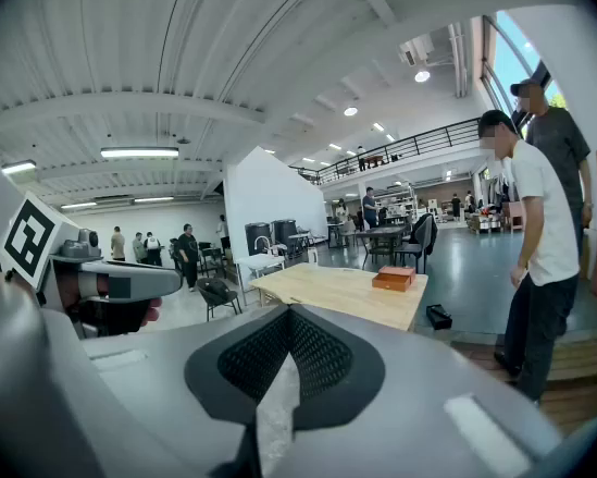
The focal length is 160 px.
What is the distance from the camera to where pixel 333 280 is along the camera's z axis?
1.346 m

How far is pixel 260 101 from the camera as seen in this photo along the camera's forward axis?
168.9cm

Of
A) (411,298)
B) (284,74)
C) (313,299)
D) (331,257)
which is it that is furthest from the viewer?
(331,257)

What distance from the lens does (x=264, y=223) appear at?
12.576 feet

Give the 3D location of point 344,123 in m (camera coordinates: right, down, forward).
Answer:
(2.185, -5.363, 6.508)

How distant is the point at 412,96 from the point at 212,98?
22.847 feet

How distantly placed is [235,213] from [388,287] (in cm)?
312.3

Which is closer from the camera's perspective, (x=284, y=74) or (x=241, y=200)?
(x=284, y=74)

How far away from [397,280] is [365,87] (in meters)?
7.342

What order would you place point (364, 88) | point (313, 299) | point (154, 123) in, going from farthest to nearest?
point (364, 88) → point (154, 123) → point (313, 299)

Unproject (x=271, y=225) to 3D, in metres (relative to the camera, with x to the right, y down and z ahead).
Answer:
(-0.726, -0.345, 4.321)

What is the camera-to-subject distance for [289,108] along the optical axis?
1.619m

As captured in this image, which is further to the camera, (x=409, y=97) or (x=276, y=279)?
(x=409, y=97)

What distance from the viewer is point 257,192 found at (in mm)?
3992

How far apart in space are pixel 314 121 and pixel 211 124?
22.831 feet

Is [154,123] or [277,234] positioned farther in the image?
[277,234]

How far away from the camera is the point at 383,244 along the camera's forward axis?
2.767m

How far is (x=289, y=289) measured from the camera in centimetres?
130.0

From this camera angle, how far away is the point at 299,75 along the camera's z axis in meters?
1.293

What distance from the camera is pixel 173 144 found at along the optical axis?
2.089m

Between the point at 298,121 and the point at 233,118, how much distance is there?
6759 millimetres

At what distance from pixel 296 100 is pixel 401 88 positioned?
6290mm

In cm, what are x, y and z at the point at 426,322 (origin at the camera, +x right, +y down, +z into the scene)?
(107.9, 72.5, 112.2)
